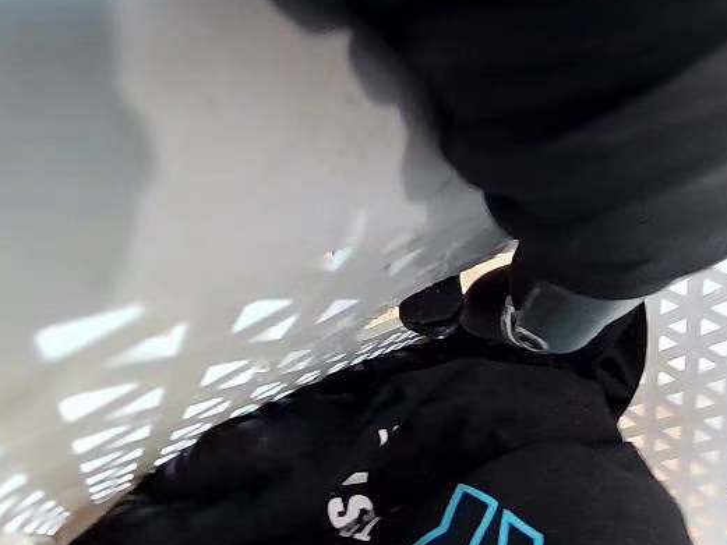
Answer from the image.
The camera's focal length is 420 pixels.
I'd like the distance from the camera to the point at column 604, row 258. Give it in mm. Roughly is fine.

Roughly 68 mm from the viewpoint.

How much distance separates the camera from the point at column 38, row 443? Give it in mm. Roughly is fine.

Around 84 mm.

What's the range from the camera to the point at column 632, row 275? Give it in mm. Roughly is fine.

It's 69 mm away.

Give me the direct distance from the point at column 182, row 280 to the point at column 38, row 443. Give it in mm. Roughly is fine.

Close to 54 mm.

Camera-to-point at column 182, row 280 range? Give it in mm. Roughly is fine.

The depth is 61 mm.

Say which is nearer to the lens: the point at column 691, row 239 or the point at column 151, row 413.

The point at column 691, row 239 sits closer.

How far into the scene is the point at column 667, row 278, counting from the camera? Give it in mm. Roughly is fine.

Close to 69 mm.

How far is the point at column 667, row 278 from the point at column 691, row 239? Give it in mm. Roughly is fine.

Roughly 11 mm in a straight line.

